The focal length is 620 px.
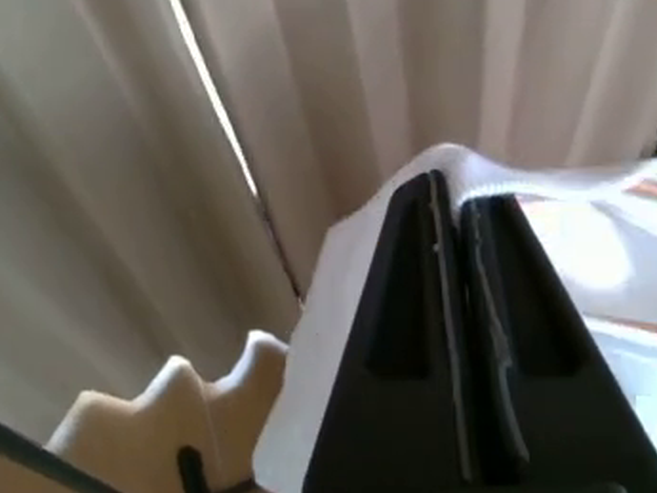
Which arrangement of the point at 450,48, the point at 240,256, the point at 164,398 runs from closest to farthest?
the point at 450,48 → the point at 240,256 → the point at 164,398

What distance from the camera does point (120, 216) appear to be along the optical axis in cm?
92.8

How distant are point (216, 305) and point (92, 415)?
1.419 feet

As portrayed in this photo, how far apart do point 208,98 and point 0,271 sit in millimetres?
411

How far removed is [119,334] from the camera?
116.9cm

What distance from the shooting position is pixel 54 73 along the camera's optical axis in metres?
0.707

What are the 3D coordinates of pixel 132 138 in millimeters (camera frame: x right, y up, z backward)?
(-248, 140, -817)

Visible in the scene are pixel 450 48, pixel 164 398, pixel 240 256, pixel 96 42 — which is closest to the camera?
pixel 96 42

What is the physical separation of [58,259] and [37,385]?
37.7 centimetres

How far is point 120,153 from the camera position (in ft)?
2.730

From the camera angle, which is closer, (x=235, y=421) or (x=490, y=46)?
(x=490, y=46)

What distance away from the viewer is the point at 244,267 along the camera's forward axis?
1133 mm

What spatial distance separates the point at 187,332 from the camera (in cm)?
124.1

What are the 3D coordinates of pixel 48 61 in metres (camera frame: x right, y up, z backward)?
(-0.301, 0.201, -0.696)

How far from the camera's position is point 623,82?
105.9 centimetres

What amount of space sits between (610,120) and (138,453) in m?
1.165

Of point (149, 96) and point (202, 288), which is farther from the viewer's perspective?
point (202, 288)

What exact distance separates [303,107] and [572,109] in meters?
0.518

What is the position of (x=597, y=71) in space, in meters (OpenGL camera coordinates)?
(0.462, 0.302, -1.006)

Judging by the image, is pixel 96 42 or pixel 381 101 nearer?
pixel 96 42

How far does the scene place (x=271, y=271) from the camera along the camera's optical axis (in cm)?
116.5

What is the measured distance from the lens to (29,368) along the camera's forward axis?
1163 millimetres

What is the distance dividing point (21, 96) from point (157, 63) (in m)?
0.148
